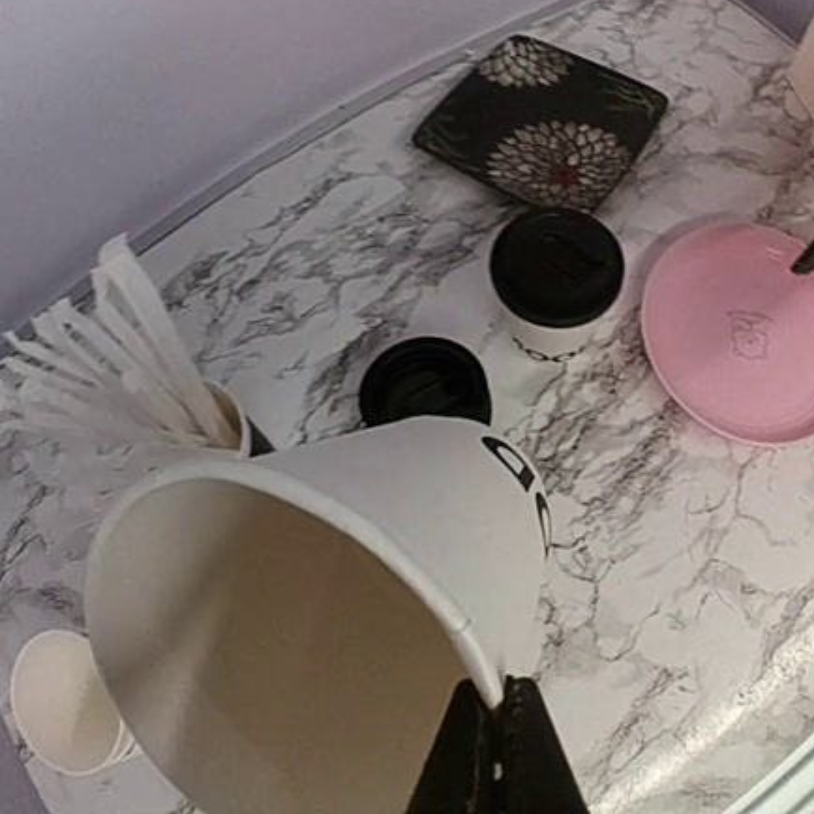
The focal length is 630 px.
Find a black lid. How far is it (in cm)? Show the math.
Position in the image: (557, 265)
Opposite edges: (490, 269), (623, 269)
Size in pixels = 623 − 490 = 133 px
Real size ≈ 8.7 cm
Distance from the camera = focal length × real size ÷ size in pixels = 630 × 8.7 ÷ 133 = 41.2 cm
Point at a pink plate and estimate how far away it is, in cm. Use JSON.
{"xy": [749, 340], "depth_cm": 49.9}
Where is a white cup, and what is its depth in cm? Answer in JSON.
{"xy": [64, 711], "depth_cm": 29.9}
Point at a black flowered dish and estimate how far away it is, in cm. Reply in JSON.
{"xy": [544, 124], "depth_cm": 58.3}
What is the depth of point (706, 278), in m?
0.518
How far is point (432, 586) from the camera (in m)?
0.079
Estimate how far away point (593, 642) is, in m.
0.428
